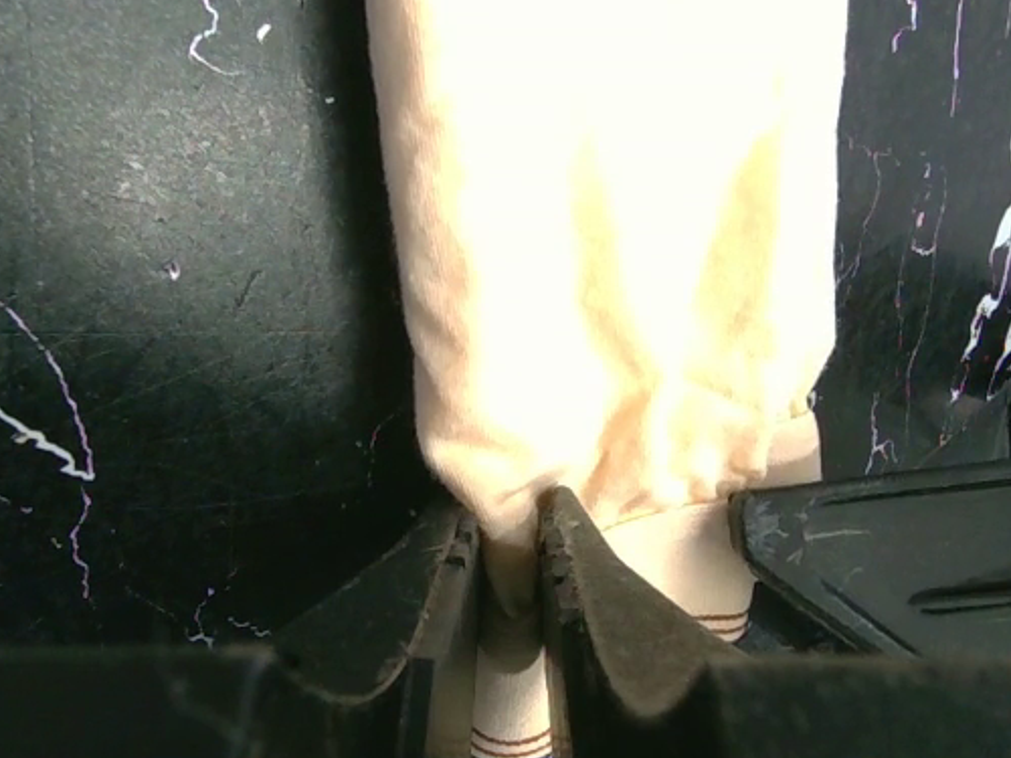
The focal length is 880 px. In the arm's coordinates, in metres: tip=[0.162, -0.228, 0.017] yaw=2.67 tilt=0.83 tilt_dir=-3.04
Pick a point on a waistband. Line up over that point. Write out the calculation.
Waistband: at (512, 518)
Where the gripper would land: (484, 481)
Gap right in the picture ≈ -0.009 m, after correcting for the viewing angle (in raw pixels, the point is right of the landing spot)
Gap up in the picture ≈ 0.005 m, after correcting for the viewing angle (in raw pixels, the point is below the landing spot)
Picture right, in the arm's axes = (cos(yaw), sin(yaw)) = (cos(2.67), sin(2.67)) = (-0.891, 0.454)
Picture up, in the arm's axes = (-sin(yaw), cos(yaw)) = (-0.454, -0.891)
Move = gap right × picture right + gap up × picture up = -0.009 × (-0.891, 0.454) + 0.005 × (-0.454, -0.891) = (0.006, -0.009) m
Goal = tip + move = (0.162, -0.228) + (0.006, -0.009) = (0.168, -0.237) m
Length of the move = √(0.006² + (-0.009)²) = 0.011 m
Lined up before the move (within 0.02 m)? 0.011 < 0.02, so yes
